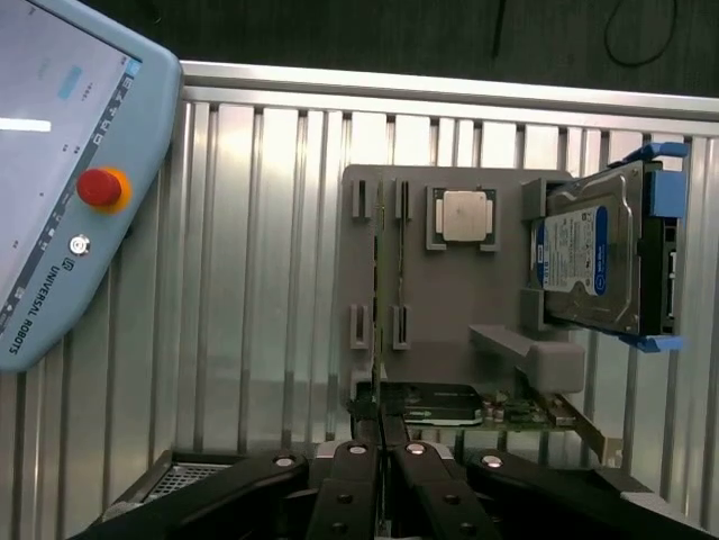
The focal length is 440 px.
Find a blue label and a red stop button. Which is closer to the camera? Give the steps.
Blue label: at (600, 225), depth ≈ 28.7 cm
Red stop button: at (98, 186), depth ≈ 33.6 cm
Comparison: 28.7 < 33.6
Answer: blue label
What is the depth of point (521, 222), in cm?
39.8
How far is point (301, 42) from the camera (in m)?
1.231
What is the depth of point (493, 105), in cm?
40.8
